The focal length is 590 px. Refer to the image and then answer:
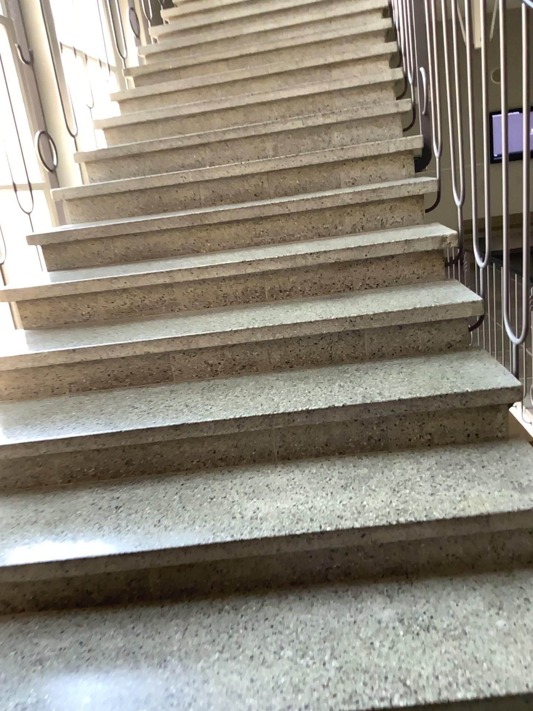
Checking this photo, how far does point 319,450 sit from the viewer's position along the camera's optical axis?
158 centimetres

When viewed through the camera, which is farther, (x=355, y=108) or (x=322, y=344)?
(x=355, y=108)

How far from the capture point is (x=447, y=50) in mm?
1839

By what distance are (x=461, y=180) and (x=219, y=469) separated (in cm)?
119

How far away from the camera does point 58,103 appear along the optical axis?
3.31 metres

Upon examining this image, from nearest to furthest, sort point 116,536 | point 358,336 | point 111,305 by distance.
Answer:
point 116,536 < point 358,336 < point 111,305

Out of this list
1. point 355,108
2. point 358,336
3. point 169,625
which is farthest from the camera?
point 355,108

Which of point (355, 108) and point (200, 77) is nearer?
point (355, 108)

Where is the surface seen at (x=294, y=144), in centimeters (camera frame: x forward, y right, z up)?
(272, 13, 94)

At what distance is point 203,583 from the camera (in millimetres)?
1338

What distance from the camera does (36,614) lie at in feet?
4.48

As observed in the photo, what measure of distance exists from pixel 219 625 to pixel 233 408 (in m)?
0.54

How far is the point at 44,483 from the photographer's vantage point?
163 cm

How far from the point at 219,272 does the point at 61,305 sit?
594 millimetres

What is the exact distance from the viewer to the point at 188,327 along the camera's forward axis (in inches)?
76.8

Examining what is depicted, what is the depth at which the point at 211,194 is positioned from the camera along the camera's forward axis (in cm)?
258

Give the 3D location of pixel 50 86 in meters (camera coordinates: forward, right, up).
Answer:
(3.26, -1.19, 1.45)

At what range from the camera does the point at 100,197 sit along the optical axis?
2.69 metres

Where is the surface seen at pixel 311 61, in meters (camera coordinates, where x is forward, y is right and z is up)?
(3.27, 0.25, 1.59)

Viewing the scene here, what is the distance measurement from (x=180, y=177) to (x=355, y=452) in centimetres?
163

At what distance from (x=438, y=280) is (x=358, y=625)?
119 cm

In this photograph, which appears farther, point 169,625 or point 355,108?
point 355,108

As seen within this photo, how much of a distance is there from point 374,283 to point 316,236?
1.20 feet
